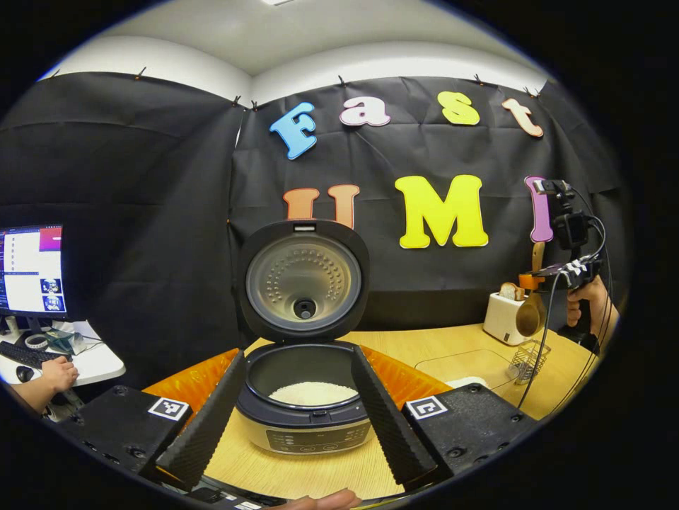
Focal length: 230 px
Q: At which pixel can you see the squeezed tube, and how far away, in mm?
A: I can't see the squeezed tube here.
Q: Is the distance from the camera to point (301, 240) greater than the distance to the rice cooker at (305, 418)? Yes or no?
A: yes
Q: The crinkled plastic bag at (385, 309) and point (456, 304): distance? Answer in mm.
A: I can't answer that: there isn't a crinkled plastic bag in the photo.
